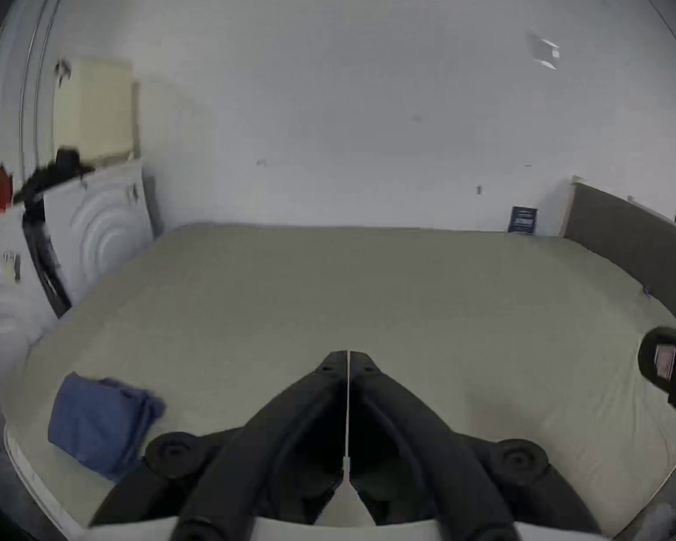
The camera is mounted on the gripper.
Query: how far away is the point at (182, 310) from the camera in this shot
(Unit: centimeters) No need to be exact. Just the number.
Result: 50
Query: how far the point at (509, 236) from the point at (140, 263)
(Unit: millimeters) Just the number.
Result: 1500
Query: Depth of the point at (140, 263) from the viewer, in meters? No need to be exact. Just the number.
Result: 0.69
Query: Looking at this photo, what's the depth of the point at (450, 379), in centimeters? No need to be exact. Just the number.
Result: 35
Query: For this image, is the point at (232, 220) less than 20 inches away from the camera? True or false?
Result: False
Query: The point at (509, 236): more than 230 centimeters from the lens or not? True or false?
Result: False
